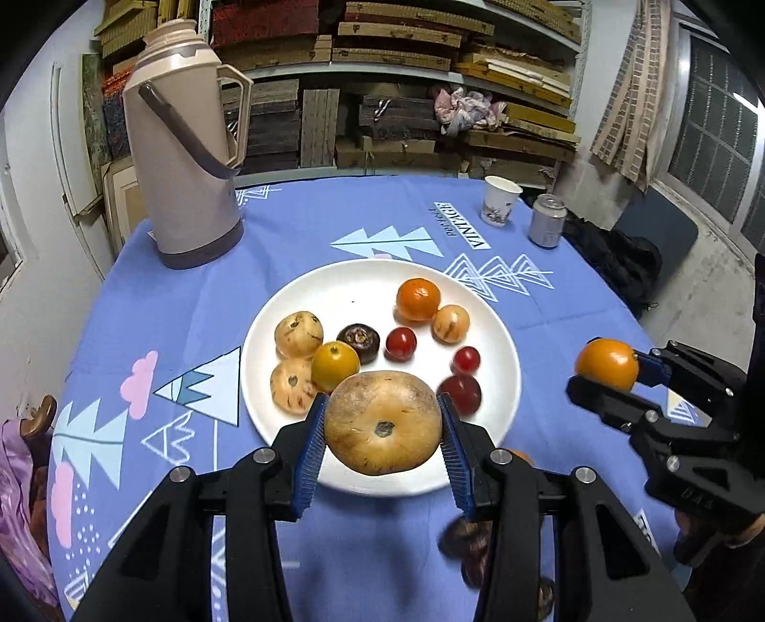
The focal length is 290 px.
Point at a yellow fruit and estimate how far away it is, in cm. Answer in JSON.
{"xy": [334, 366], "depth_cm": 20.7}
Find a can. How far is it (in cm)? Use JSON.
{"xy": [548, 220], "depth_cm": 44.5}
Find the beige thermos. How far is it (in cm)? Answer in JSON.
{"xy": [184, 148], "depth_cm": 25.5}
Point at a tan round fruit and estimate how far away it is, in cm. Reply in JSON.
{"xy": [382, 421], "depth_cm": 9.6}
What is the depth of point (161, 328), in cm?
29.4
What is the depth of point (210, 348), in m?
0.284
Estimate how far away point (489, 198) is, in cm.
49.0
